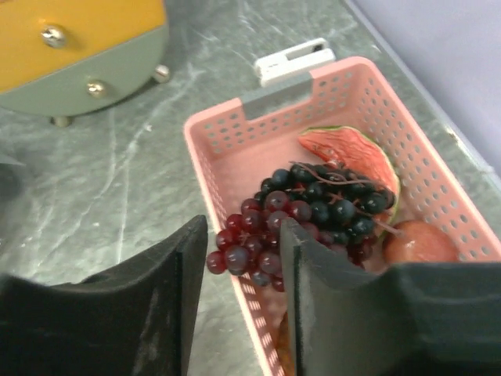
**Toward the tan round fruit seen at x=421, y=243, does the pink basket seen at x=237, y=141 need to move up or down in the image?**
down

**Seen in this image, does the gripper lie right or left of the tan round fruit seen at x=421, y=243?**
left

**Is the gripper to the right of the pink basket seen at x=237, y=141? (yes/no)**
yes

